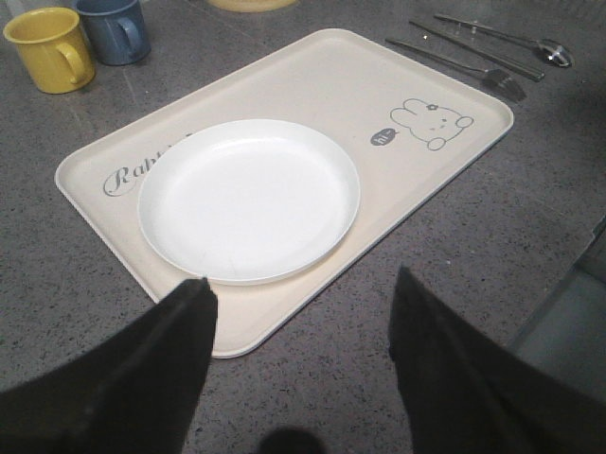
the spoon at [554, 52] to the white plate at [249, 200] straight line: 40.9 centimeters
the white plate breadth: 18.0 centimeters
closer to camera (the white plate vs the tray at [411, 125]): the white plate
